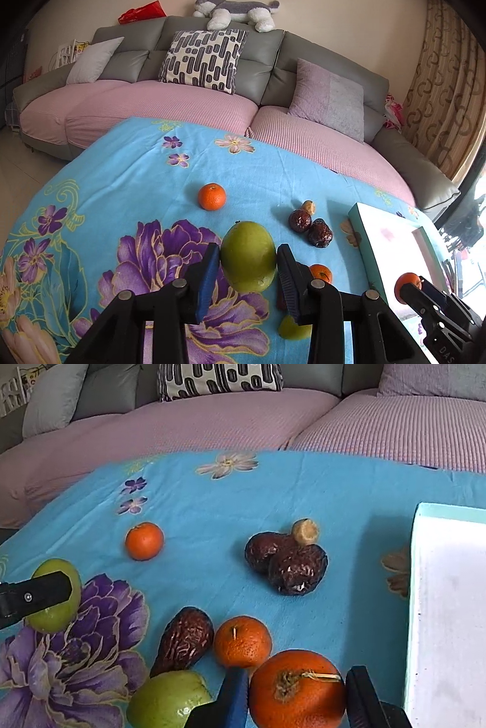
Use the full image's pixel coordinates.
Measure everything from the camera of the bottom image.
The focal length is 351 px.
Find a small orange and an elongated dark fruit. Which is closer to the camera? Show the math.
Small orange: at (143, 541), depth ≈ 30.6 cm
Elongated dark fruit: at (183, 640), depth ≈ 20.4 cm
Comparison: 20.4 < 30.6
Closer to the camera: elongated dark fruit
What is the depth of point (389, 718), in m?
0.089
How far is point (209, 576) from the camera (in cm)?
28.4
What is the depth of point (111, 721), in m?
0.189
